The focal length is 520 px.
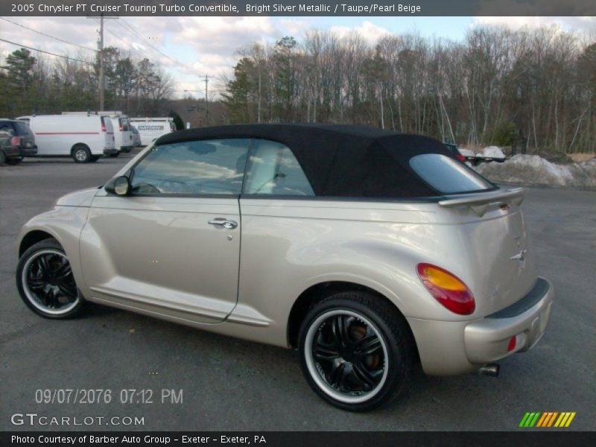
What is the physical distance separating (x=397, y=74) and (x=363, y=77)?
3.31m

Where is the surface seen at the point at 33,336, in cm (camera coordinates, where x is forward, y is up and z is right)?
(416, -91, -213)

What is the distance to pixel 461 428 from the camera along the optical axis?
296cm

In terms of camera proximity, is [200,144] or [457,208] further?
[200,144]

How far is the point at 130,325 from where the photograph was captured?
14.6 feet

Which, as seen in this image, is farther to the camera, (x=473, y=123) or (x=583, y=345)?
(x=473, y=123)

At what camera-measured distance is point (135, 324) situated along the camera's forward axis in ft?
14.7

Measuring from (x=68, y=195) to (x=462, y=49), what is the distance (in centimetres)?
4412

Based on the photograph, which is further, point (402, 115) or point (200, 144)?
point (402, 115)

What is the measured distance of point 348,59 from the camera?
168 ft

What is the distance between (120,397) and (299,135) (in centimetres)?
204

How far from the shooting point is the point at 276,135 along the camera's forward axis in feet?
11.7

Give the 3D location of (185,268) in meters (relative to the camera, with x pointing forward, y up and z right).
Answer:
(3.66, -0.32, -0.80)

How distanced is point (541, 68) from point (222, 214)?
4271 cm

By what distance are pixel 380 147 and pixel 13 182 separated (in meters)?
15.7

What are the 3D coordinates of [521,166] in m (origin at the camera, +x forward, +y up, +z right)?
(20.67, 2.28, 8.93)

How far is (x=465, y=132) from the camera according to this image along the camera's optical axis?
143 feet

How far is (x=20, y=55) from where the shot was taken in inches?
1919

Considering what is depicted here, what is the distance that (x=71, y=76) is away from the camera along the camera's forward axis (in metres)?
59.0

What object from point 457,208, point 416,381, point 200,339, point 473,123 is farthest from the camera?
point 473,123

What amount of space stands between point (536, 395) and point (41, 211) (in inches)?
384

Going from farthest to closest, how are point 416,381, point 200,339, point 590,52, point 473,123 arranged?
point 473,123
point 590,52
point 200,339
point 416,381

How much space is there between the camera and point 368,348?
3.04 m
